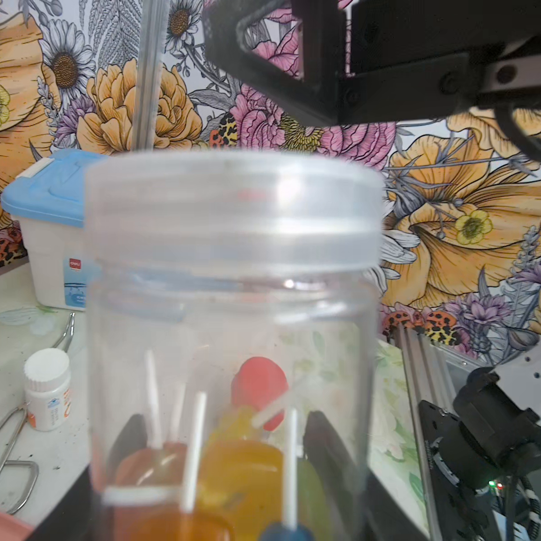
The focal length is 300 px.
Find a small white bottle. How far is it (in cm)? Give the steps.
Position in the image: (48, 389)
Edges: (46, 348), (50, 430)
Apparent size = √((50 - 46)² + (430 - 348)²) = 82 px
Actual size ≈ 9.2 cm
Depth = focal length × actual size / apparent size = 300 × 9.2 / 82 = 33.7 cm
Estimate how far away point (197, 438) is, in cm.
5.6
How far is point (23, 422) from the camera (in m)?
0.352
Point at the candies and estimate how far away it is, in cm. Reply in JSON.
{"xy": [241, 463], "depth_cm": 7.1}
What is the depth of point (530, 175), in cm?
52.6
